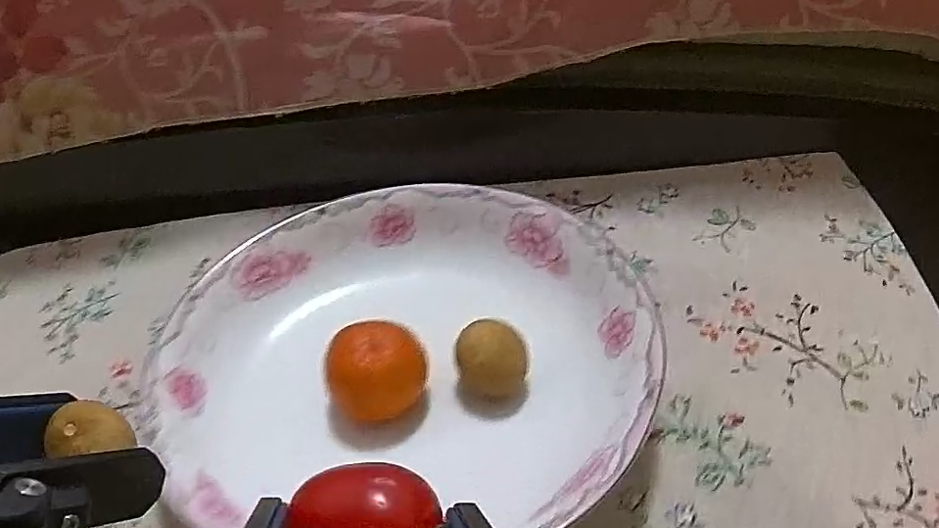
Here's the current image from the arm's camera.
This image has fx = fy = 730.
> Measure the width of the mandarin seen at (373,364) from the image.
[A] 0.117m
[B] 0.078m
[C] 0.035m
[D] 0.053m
[C]
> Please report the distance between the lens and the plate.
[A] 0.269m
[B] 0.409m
[A]
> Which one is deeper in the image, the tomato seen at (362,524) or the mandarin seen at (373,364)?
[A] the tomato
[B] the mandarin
[B]
